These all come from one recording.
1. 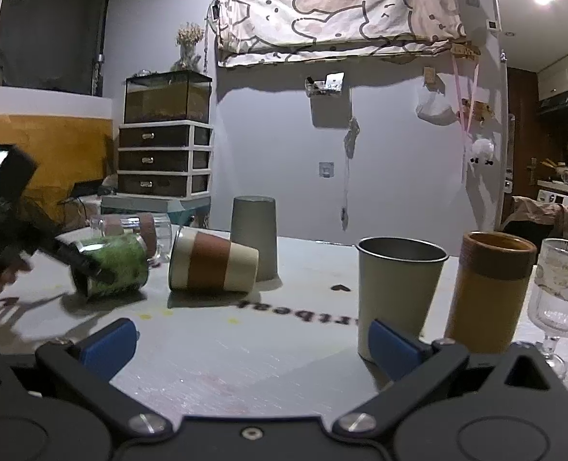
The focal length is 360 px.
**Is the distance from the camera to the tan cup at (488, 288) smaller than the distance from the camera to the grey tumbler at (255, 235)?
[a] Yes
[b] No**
[a] Yes

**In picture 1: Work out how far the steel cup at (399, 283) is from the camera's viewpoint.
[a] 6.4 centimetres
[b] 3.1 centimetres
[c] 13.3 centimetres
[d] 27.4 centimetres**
[d] 27.4 centimetres

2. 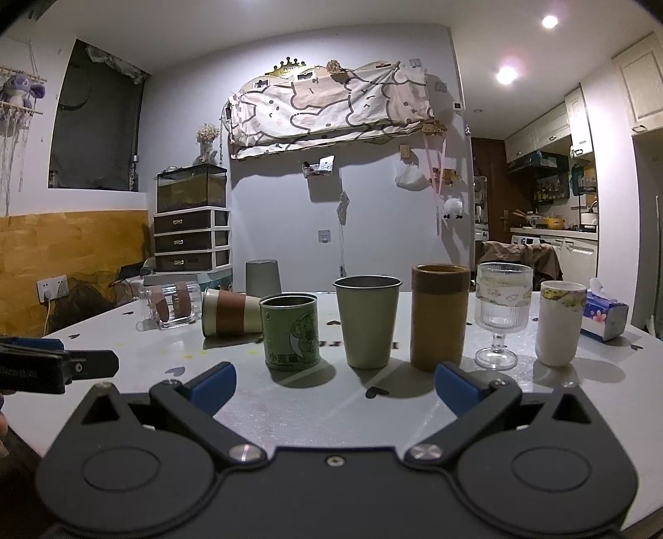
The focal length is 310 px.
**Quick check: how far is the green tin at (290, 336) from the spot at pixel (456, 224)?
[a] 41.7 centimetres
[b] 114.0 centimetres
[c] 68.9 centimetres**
[b] 114.0 centimetres

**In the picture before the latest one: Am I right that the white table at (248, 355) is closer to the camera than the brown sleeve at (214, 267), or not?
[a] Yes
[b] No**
[a] Yes

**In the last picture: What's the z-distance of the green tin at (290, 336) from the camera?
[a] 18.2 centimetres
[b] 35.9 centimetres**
[b] 35.9 centimetres

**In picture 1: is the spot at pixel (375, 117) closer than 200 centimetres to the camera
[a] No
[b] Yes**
[b] Yes

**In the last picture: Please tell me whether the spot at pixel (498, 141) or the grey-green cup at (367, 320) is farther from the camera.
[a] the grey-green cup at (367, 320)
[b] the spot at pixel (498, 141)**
[b] the spot at pixel (498, 141)

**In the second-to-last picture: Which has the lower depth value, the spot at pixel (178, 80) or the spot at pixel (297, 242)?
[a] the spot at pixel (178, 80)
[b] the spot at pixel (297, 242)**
[b] the spot at pixel (297, 242)

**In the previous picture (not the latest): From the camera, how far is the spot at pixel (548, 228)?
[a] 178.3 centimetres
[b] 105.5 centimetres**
[b] 105.5 centimetres

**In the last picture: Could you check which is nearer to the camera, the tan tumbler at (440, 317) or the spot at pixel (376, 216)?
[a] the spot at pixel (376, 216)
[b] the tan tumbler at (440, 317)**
[b] the tan tumbler at (440, 317)

